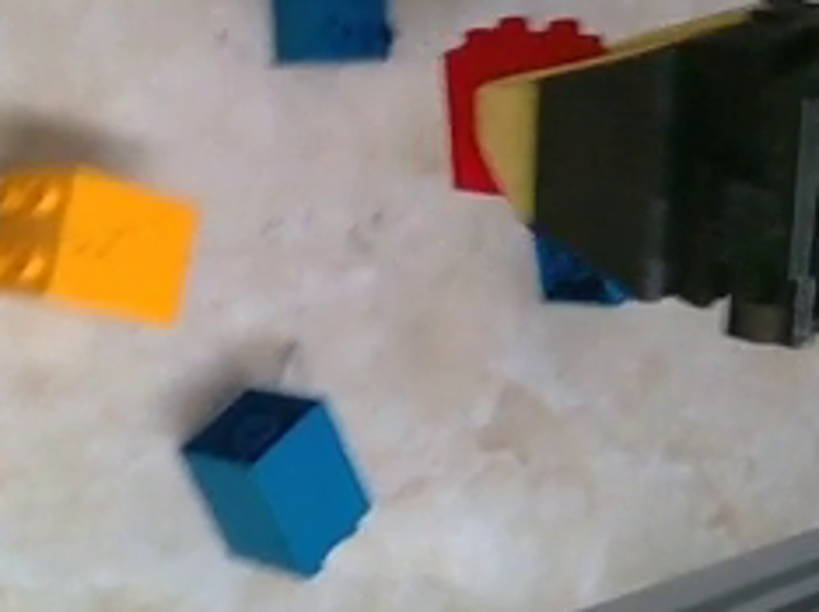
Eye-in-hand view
If the yellow brick located at column 89, row 239 were slid straight toward the blue lego located at column 274, row 473, would it move right or left across the image? Answer: right
If the frame were rotated by one half-turn, where would the yellow brick located at column 89, row 239 sit relative to the blue lego located at column 274, row 473, right or left? Answer: right
